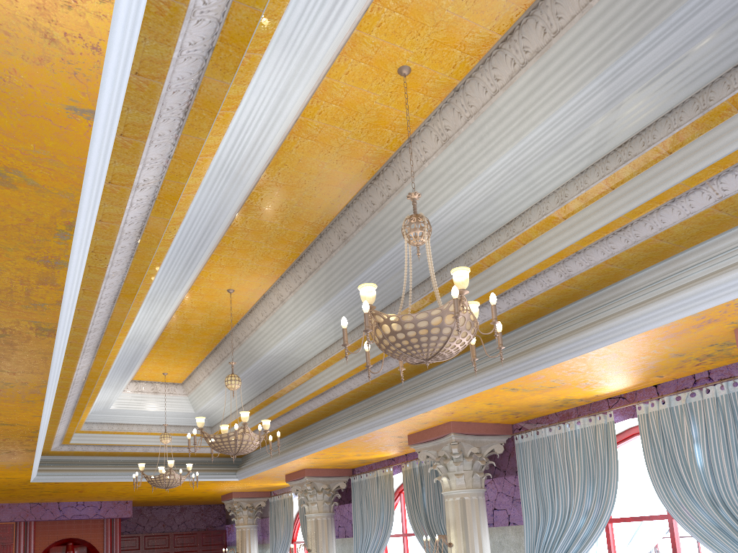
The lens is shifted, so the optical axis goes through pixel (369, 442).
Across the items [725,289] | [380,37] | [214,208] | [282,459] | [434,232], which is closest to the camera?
[380,37]

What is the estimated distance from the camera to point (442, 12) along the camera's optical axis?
149 inches

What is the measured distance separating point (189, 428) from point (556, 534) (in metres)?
7.73

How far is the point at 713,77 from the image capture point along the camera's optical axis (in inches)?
140

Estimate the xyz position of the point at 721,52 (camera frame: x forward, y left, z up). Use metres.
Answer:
(3.44, -1.96, 2.18)

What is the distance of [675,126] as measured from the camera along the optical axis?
3748mm

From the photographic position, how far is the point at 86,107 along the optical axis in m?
2.03

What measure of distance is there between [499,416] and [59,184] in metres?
6.26

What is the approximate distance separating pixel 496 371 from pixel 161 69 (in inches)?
167

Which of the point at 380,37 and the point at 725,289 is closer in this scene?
the point at 380,37

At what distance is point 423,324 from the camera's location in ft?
11.9

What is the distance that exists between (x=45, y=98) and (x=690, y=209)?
3858 mm

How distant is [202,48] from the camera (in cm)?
260

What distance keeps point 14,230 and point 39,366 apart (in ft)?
7.18

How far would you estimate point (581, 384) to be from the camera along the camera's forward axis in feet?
21.2

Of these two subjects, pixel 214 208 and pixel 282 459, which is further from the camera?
pixel 282 459

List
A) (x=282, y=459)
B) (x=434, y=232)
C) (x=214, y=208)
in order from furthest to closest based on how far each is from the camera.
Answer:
(x=282, y=459) > (x=434, y=232) > (x=214, y=208)

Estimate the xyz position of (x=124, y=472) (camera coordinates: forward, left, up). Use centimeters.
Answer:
(1230, 487, -61)

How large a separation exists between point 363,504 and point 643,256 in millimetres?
8033

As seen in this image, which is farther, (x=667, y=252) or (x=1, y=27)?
(x=667, y=252)

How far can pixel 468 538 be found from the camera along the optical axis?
826 cm

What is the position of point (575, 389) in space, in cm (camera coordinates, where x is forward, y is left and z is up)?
(665, -222, 57)

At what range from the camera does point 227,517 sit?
20.2 m
